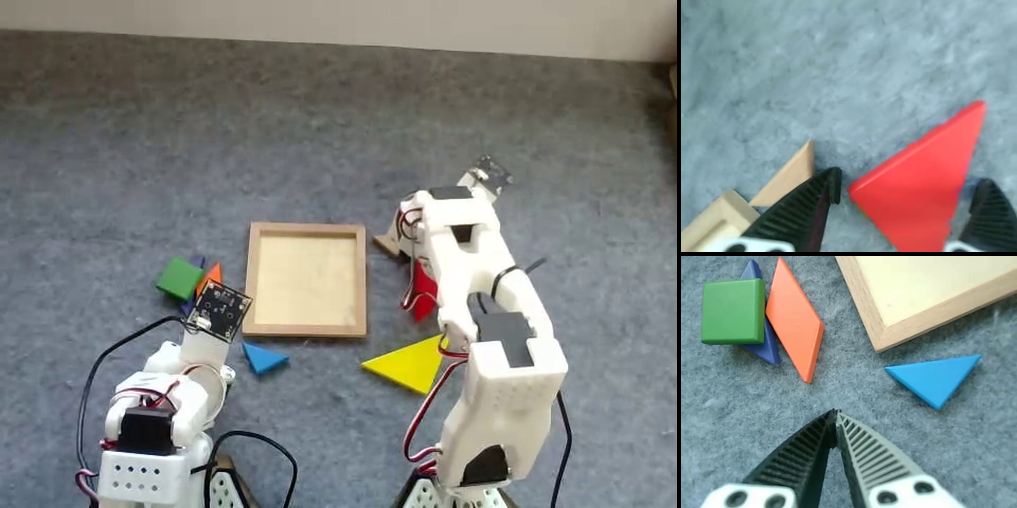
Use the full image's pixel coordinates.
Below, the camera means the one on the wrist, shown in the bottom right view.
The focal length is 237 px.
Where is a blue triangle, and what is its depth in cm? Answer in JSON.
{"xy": [935, 378], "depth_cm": 11.2}
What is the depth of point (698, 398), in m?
0.147
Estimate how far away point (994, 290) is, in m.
0.115
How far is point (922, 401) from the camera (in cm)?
12.1
